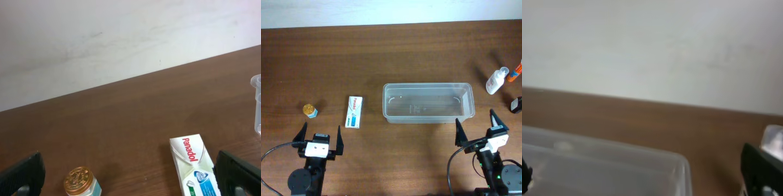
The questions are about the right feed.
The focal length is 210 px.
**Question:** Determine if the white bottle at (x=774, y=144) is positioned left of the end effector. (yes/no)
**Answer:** No.

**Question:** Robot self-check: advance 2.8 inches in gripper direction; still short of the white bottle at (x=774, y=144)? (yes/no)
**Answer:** Yes.

